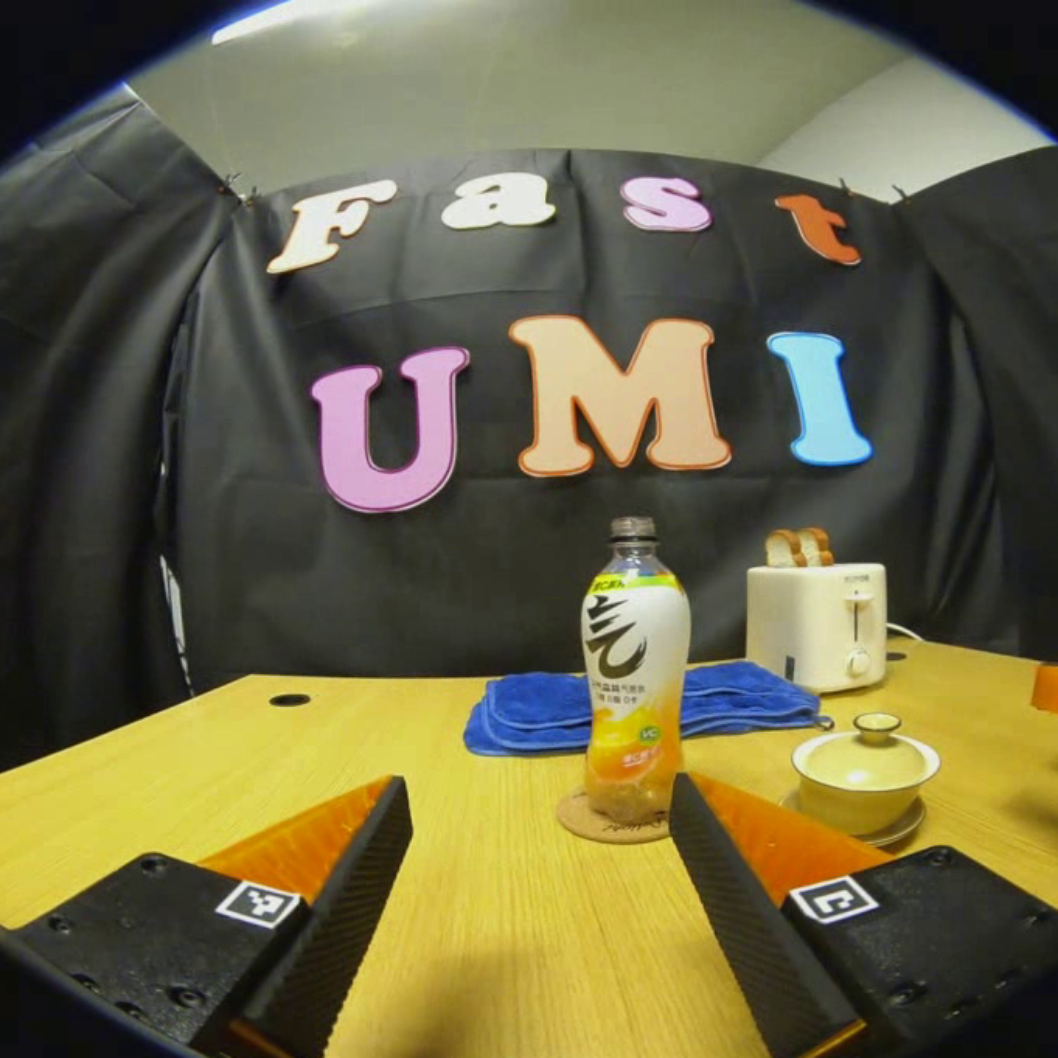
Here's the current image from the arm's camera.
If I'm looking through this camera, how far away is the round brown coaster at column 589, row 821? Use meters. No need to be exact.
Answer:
In camera coordinates, the round brown coaster at column 589, row 821 has a depth of 0.27m.
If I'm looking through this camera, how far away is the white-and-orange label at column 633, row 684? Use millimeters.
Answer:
The distance between the lens and the white-and-orange label at column 633, row 684 is 249mm.
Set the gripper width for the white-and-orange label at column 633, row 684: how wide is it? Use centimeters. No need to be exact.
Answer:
The real-world width of the white-and-orange label at column 633, row 684 is close to 5cm.
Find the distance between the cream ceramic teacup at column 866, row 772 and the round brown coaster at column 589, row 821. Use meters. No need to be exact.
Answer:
Taking depth into account, the cream ceramic teacup at column 866, row 772 and the round brown coaster at column 589, row 821 are 0.16m apart.
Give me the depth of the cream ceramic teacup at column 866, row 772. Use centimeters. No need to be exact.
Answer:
The depth of the cream ceramic teacup at column 866, row 772 is 19cm.
